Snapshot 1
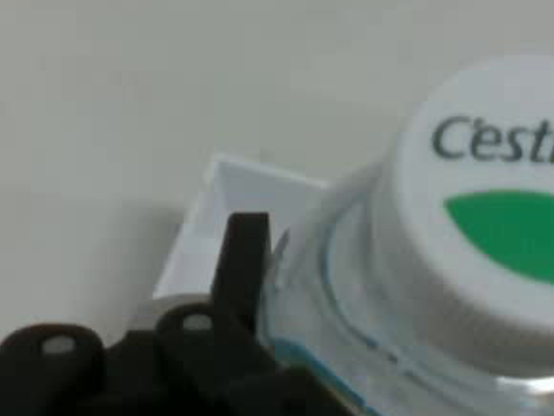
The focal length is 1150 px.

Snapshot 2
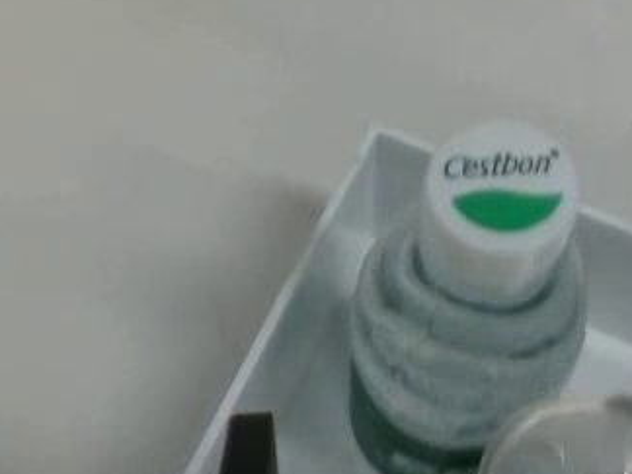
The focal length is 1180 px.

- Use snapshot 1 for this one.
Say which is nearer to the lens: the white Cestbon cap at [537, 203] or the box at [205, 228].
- The white Cestbon cap, I think.
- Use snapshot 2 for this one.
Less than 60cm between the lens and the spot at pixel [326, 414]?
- yes
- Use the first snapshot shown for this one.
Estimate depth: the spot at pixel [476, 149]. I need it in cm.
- The depth is 13.3cm.
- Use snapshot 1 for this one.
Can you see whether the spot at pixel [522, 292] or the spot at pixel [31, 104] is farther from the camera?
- the spot at pixel [31, 104]
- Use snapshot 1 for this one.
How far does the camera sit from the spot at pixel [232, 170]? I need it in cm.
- That's 40.9cm.
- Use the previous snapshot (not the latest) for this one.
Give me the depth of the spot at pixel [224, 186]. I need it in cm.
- Its depth is about 41.5cm.
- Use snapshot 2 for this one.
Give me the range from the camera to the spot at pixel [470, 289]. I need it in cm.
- It's about 23.3cm away.
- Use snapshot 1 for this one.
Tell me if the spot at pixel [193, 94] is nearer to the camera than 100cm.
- yes
